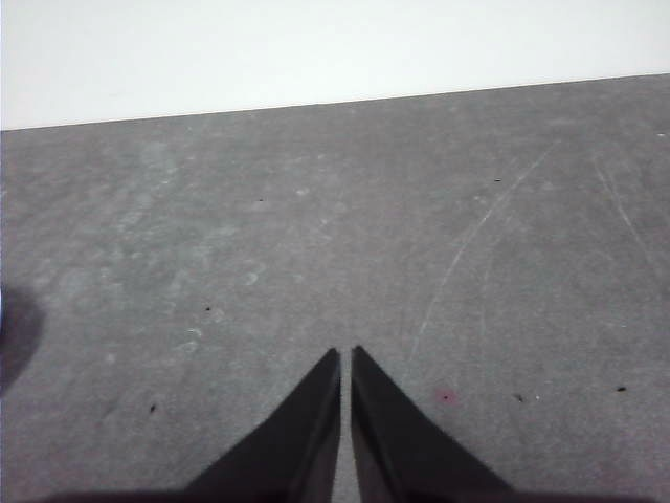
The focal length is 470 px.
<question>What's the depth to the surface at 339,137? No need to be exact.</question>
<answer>58 cm.</answer>
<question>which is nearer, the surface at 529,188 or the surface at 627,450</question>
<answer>The surface at 627,450.</answer>
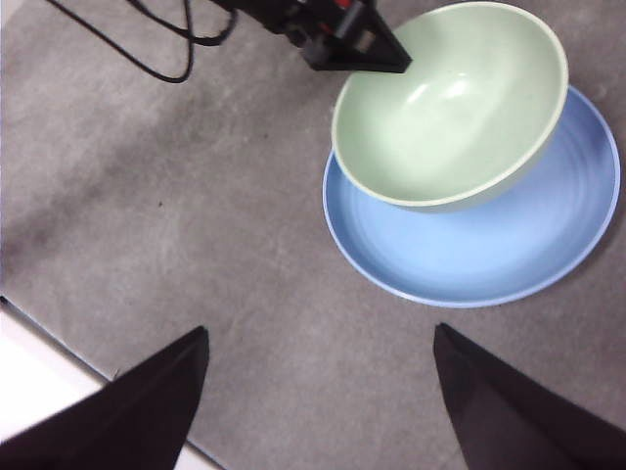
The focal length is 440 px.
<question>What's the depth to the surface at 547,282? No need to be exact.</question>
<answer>27 cm.</answer>
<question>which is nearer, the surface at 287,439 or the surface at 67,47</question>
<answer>The surface at 287,439.</answer>
